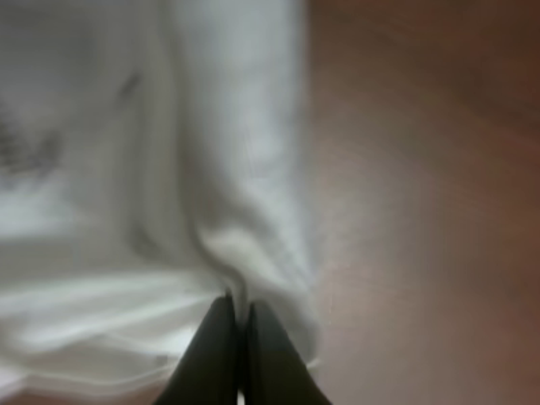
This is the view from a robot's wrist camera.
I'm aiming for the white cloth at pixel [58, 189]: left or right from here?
Left
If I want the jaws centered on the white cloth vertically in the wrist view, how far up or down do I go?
0.8 centimeters up
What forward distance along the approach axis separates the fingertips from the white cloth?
Approximately 4.5 centimeters
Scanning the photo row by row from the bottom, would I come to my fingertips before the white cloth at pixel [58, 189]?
Yes
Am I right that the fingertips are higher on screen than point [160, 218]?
No
